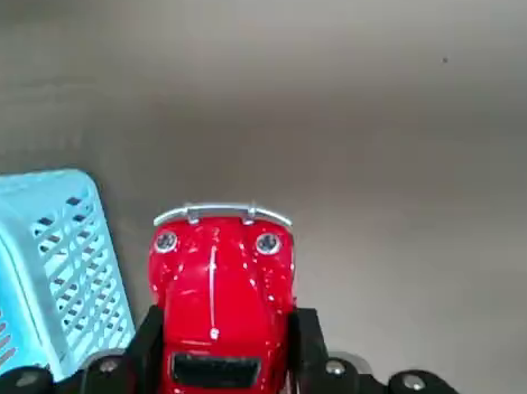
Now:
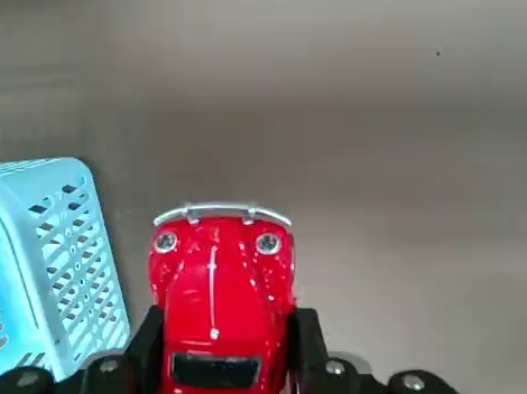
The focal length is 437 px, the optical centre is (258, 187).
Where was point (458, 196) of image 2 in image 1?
[465, 201]
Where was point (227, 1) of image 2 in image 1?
[226, 9]
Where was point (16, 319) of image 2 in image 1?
[24, 329]
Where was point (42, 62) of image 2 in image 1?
[42, 74]
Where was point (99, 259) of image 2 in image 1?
[105, 270]
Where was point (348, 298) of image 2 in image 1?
[355, 304]
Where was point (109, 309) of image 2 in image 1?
[116, 319]
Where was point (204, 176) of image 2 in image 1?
[208, 185]
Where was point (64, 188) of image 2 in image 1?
[69, 201]
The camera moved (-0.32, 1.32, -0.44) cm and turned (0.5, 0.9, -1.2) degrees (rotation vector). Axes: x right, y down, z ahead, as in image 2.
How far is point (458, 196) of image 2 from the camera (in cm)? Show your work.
Match in image 1: (465, 201)
Lens distortion: small
Corrected for the turn = (465, 201) rotated by (-0.5, -0.9, 1.2) degrees = (456, 209)
Disparity in y = 209 - 196 = 13 px
Pixels from centre = 209 - 187 = 22 px
Depth = (focal length · move down - pixels from centre · move ahead) / disparity = (437 · 1.32 - 22 · (-0.44)) / 13 = (576.84 - (-9.68)) / 13 = 586.52 / 13 = 45.1 cm
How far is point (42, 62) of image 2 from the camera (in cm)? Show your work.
Match in image 1: (42, 74)
Lens distortion: small
Corrected for the turn = (42, 74) rotated by (-0.5, -0.9, 1.2) degrees = (36, 73)
Disparity in y = 73 - 62 = 11 px
Pixels from centre = 73 - 187 = -114 px
Depth = (focal length · move down - pixels from centre · move ahead) / disparity = (437 · 1.32 - (-114) · (-0.44)) / 11 = (576.84 - 50.16) / 11 = 526.68 / 11 = 47.9 cm
